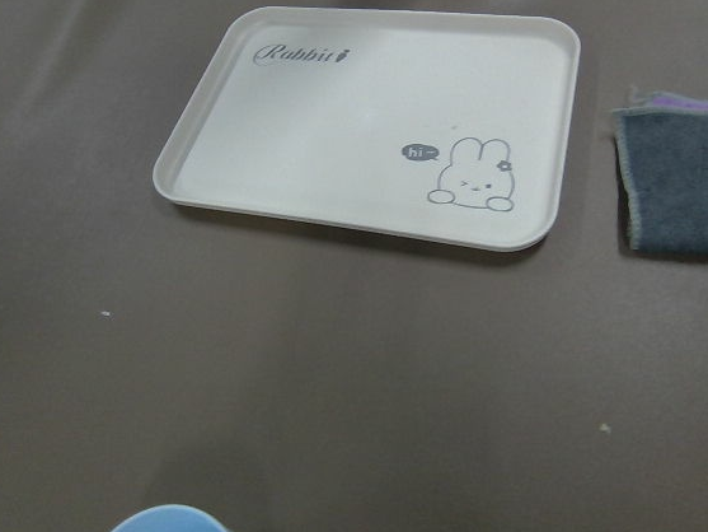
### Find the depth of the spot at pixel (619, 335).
345 millimetres

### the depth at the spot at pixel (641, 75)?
438 millimetres

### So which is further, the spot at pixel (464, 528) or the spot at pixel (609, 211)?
the spot at pixel (609, 211)

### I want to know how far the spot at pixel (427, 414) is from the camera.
344 millimetres

